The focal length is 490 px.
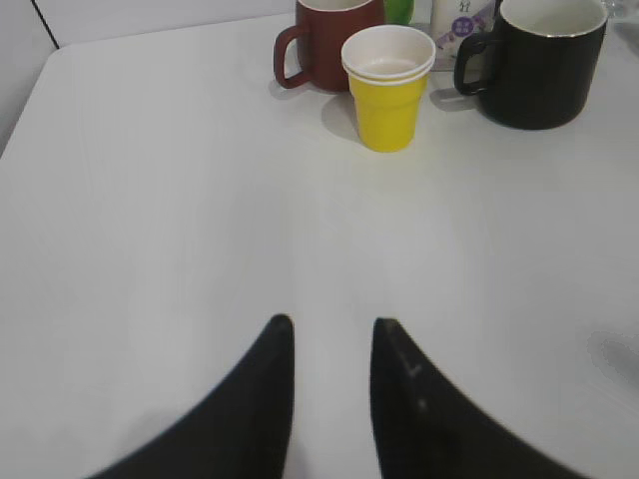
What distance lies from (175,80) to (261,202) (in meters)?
0.224

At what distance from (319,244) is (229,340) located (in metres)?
0.095

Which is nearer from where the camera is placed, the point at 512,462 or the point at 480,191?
the point at 512,462

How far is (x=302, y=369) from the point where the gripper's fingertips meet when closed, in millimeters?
188

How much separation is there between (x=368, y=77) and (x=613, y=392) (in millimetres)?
253

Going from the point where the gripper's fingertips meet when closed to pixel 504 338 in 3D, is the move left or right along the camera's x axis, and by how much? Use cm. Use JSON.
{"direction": "right", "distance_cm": 10.9}

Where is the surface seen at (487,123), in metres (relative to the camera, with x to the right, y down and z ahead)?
(0.148, -0.088, 0.434)

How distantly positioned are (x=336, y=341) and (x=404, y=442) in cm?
23.2

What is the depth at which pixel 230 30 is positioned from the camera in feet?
1.963

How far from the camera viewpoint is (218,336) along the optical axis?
12.66 inches

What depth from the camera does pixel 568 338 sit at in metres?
0.293

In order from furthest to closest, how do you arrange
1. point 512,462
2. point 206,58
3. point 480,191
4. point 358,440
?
point 206,58
point 480,191
point 358,440
point 512,462

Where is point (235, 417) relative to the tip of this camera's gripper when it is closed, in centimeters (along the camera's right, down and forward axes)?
(-1.6, -0.5, -4.4)

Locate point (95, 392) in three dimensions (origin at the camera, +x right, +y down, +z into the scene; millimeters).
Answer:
(-138, 105, 306)

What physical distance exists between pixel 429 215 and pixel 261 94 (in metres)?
0.233

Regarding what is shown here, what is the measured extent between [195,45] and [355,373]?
1.479 ft

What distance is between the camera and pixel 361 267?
0.345m

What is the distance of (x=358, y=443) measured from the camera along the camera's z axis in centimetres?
26.8

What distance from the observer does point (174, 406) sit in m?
0.294

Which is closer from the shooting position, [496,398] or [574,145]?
[496,398]

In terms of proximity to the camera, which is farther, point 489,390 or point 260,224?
point 260,224

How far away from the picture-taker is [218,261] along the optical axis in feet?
1.192

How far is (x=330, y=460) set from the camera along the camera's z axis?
0.264 m

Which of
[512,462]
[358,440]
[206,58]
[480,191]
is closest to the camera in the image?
[512,462]

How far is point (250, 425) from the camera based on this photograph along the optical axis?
0.243 feet

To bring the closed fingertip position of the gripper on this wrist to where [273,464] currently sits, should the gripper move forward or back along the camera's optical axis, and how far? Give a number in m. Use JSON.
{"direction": "back", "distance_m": 0.031}

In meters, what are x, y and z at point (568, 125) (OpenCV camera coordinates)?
(0.211, -0.083, 0.419)
